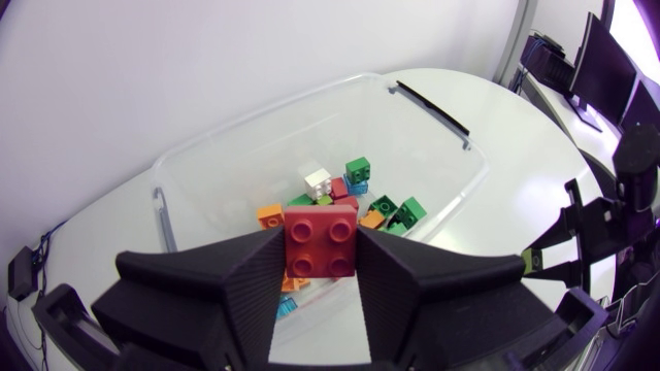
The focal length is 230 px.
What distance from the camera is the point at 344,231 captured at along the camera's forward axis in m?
0.094

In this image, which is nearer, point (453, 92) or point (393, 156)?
point (393, 156)

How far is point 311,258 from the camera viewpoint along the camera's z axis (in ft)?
0.310

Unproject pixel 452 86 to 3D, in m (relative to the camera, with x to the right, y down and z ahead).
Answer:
(0.404, -0.251, 0.603)

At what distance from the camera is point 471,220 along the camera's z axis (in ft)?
1.082

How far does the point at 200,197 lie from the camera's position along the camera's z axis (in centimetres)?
23.2

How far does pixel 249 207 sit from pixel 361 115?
0.628 feet

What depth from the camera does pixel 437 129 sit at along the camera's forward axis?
22.5 centimetres

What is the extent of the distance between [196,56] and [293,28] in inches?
7.75

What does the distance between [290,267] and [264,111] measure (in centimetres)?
17.1

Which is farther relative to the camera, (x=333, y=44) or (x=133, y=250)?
(x=333, y=44)

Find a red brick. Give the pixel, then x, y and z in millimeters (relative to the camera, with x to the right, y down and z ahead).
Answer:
(321, 242), at (0, 31, 94)

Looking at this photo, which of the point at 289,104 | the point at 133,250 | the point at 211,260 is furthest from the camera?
the point at 133,250

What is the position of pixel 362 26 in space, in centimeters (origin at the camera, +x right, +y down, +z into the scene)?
(10.2, -34.3, 48.5)

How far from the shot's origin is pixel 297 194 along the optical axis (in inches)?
13.08

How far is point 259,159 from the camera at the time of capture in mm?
256

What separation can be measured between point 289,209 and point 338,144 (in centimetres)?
22.8

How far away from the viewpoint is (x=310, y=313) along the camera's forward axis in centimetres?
11.3
